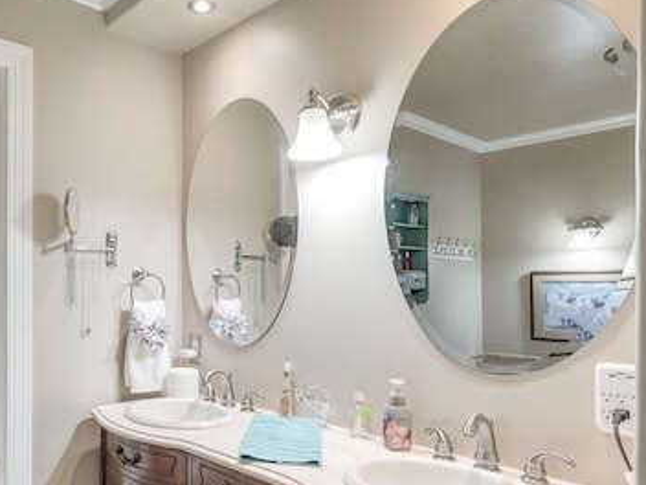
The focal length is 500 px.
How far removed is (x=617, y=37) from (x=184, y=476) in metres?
1.64

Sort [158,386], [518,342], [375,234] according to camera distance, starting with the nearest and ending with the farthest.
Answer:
[518,342] < [375,234] < [158,386]

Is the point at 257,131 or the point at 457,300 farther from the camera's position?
the point at 257,131

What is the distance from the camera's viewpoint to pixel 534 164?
1534 millimetres

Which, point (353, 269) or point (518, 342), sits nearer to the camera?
point (518, 342)

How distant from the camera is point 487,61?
1.61 m

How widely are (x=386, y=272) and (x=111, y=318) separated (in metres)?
1.18

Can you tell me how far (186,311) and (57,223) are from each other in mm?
726

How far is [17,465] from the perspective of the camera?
164 cm

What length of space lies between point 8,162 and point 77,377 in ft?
2.94

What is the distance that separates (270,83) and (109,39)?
77cm

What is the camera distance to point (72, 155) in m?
1.98

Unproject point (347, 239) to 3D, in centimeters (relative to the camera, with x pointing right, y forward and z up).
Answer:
(7, 182, 0)

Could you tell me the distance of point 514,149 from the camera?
1.57 meters

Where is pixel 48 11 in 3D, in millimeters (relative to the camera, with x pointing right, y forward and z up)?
(-1108, 1953, 928)

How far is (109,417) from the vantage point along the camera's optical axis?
5.80 feet

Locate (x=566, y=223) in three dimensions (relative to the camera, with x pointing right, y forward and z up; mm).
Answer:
(601, 1456, 39)

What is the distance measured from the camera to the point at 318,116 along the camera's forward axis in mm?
1821

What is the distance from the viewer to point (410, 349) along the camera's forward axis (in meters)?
1.63

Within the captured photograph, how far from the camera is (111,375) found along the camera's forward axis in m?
2.02

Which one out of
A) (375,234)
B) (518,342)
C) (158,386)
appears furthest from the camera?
(158,386)

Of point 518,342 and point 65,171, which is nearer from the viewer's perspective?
point 518,342

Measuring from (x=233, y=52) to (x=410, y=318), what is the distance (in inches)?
54.8
